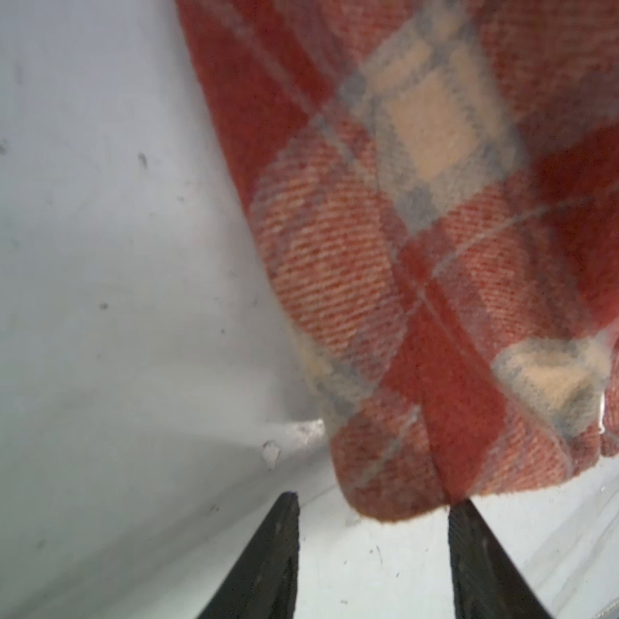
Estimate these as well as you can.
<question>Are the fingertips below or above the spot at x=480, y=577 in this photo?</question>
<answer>above</answer>
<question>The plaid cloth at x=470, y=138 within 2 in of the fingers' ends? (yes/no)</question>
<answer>no</answer>
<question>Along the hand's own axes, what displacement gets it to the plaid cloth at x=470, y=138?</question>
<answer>0.9 in right; 3.3 in up; 0.9 in forward</answer>
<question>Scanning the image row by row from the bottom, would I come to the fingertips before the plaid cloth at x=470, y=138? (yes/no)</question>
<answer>yes</answer>
